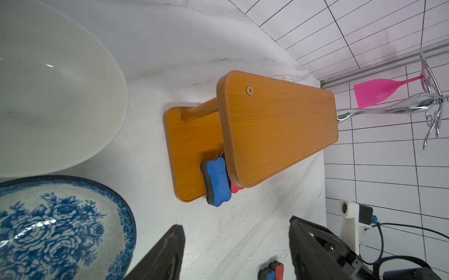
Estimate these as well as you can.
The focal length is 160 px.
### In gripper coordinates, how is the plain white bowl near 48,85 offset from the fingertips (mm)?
left: 190, up: 63 and forward: 108

